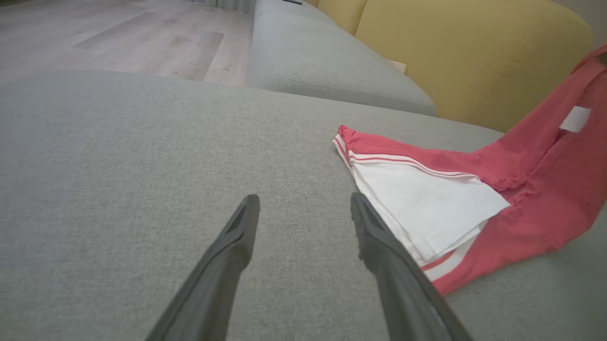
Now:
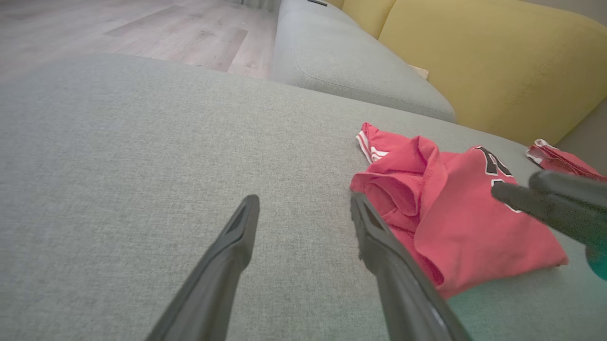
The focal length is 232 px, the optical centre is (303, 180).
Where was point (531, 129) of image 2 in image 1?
[508, 115]
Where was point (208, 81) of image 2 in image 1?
[177, 92]
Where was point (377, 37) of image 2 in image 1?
[354, 33]
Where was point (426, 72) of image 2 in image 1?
[403, 65]
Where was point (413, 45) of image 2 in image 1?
[390, 39]
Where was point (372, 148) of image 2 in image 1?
[350, 152]
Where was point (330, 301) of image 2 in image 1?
[310, 322]
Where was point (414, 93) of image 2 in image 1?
[392, 88]
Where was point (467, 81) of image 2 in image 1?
[444, 72]
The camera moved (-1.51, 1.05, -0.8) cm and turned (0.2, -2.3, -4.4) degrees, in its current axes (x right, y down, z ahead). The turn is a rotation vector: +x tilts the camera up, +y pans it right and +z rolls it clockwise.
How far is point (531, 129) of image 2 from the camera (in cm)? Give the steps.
Same point in image 1: (508, 115)
Lens distortion: too large to triangulate
Depth: about 66.5 cm
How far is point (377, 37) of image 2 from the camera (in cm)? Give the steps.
Same point in image 1: (354, 33)
Lens distortion: small
With the camera's turn undone = (354, 33) rotated by (-0.2, 2.3, 4.4) degrees = (375, 37)
Shift in x = 375 - 377 = -2 px, too small to triangulate
Depth: about 149.8 cm
